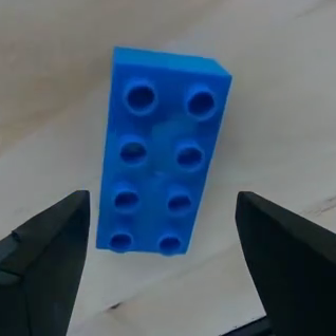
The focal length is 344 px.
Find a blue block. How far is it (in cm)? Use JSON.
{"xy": [162, 151], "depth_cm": 9.8}
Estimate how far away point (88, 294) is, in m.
0.16
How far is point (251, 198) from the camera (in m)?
0.10
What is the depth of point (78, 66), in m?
0.11
